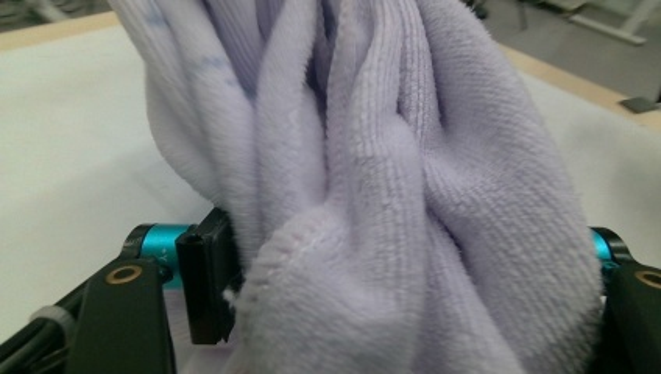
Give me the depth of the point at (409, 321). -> 2.4 in
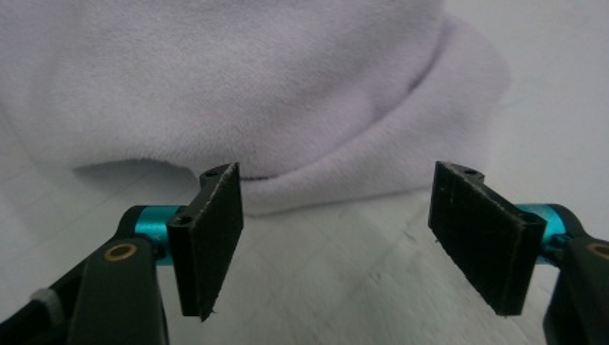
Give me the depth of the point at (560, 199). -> 5.4 in
